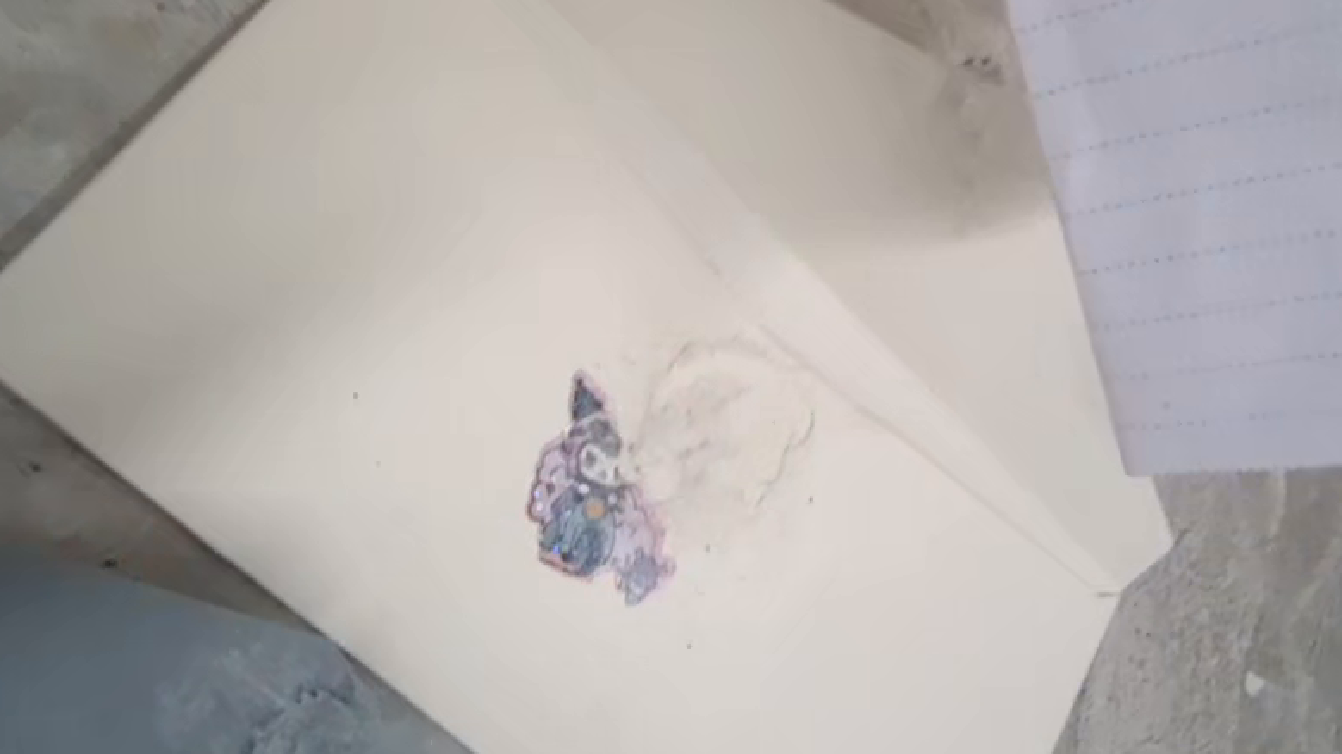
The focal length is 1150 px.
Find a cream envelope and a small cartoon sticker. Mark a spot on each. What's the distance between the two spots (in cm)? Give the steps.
Cream envelope: at (559, 212), depth ≈ 22.4 cm
Small cartoon sticker: at (593, 513), depth ≈ 21.9 cm
Gap in the image plane ≈ 5.4 cm
Depth gap = 22.4 - 21.9 = 0.5 cm
Straight-line distance = sqrt(gap in the image plane^2 + depth gap^2) = sqrt(5.4^2 + 0.5^2) = 5.4 cm
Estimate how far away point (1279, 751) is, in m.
0.292
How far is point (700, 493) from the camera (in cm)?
22.9
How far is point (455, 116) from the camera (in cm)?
21.8
